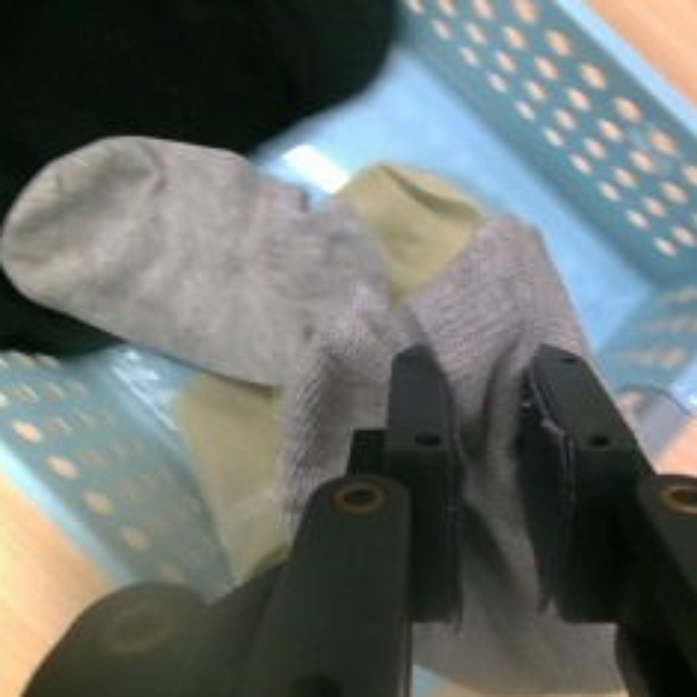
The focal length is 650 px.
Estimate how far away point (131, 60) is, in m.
0.253
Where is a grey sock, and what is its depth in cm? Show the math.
Pixel: (161, 244)
Endpoints: (155, 348), (235, 156)
Apparent size = sqrt((235 - 155)^2 + (348 - 156)^2) = 208 px
True size: about 8.0 cm
Distance from the camera = focal length * true size / apparent size = 650 * 8.0 / 208 = 25.0 cm
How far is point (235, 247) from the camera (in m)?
0.249
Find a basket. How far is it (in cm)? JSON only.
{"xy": [517, 102], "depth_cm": 24.6}
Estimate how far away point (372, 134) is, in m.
0.267
